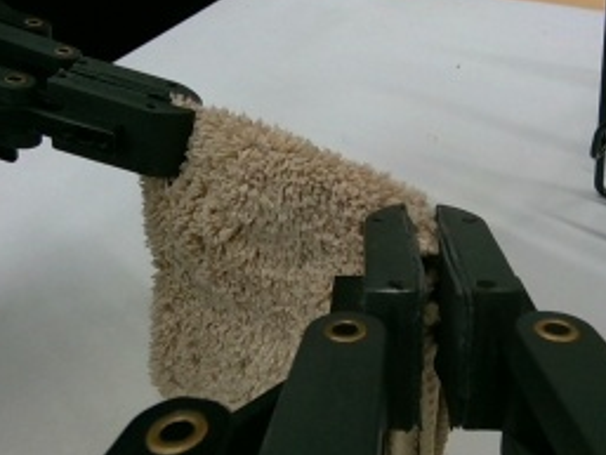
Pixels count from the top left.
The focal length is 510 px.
Prompt: Could you estimate how far the towel located at x=255, y=251 is from the camera?
Response: around 16.0 centimetres

Prompt: what is distance between point x=583, y=364 and the towel located at x=255, y=251
Response: around 11.3 centimetres

Prompt: How far is point x=130, y=142 from me, looking through this camera?
Response: around 16.0 centimetres

Prompt: Determine the distance from point x=130, y=142 to point x=552, y=147.
Response: around 22.3 centimetres

Prompt: Answer this for the image: point x=432, y=107 closer to the camera than point x=312, y=31?
Response: yes

